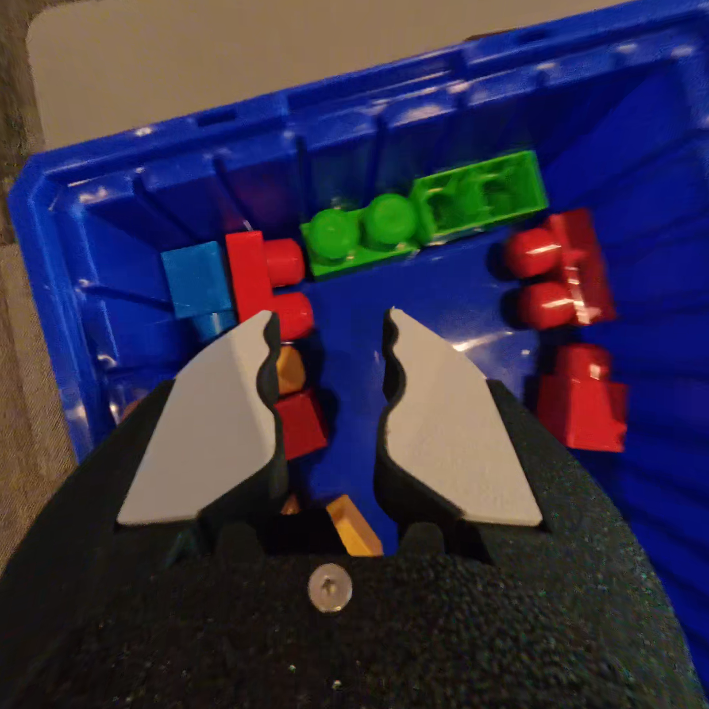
[INFO] the point at x=36, y=393 to the point at x=354, y=645 straight line (millimeters): 1247
[INFO] range to the point at x=117, y=478 (millimeters): 65
[INFO] distance between the point at x=60, y=36 and the point at x=117, y=478 (millimeters): 302
[INFO] the point at x=36, y=393 distance from lens (millimeters): 929
